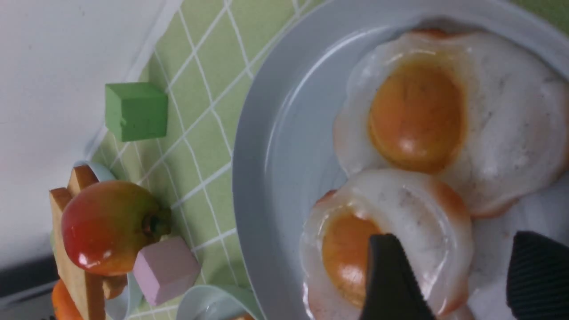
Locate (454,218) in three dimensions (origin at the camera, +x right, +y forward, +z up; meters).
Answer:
(0.054, 0.134, -0.017)

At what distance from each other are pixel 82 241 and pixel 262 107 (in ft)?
0.644

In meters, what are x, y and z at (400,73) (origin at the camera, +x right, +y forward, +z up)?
(0.040, 0.150, 0.035)

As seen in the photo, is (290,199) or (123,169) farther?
(123,169)

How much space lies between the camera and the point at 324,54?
18.0cm

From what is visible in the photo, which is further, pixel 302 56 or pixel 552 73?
pixel 302 56

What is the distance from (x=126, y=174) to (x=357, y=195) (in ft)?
1.035

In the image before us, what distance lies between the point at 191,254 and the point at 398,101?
0.237m

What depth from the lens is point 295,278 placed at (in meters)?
0.224

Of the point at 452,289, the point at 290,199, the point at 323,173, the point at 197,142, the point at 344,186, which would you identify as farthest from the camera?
the point at 197,142

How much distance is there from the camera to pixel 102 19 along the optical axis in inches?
11.16

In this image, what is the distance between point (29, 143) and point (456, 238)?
43.7 cm

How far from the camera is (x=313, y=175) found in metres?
0.203

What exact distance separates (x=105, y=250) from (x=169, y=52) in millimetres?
158

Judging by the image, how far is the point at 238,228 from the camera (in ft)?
0.751

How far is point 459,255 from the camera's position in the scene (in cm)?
13.6

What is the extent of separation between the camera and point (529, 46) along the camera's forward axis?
0.119 metres

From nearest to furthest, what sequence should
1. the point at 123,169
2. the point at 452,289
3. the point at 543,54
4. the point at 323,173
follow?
the point at 543,54 → the point at 452,289 → the point at 323,173 → the point at 123,169

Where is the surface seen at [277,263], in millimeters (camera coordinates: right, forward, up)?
(-9, 229, -55)

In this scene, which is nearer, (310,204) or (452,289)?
(452,289)

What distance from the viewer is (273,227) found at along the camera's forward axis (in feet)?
0.755

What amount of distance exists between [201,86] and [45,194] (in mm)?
433

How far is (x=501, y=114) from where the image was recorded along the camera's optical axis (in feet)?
0.420
